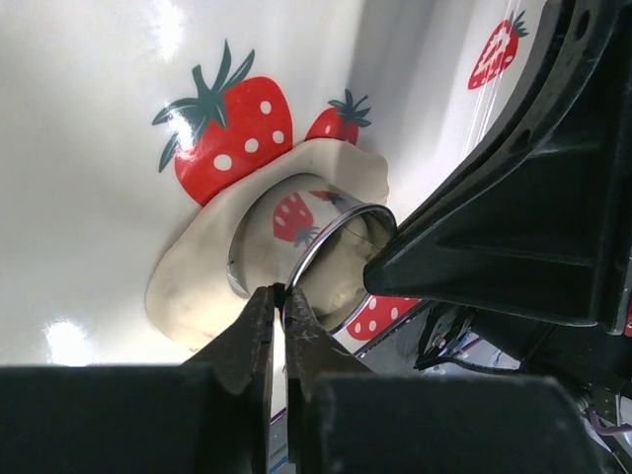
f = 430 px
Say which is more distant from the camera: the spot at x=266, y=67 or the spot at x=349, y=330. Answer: The spot at x=349, y=330 sits farther back.
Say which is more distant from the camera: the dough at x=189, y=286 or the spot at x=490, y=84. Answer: The spot at x=490, y=84 sits farther back.
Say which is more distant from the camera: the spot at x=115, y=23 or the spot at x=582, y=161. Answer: The spot at x=582, y=161 sits farther back.
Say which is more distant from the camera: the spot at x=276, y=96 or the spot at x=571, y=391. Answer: The spot at x=571, y=391 sits farther back.
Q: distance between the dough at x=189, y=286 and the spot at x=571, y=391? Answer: 35.5 centimetres or so.
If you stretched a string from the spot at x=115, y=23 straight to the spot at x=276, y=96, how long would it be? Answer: The distance is about 5.6 centimetres.
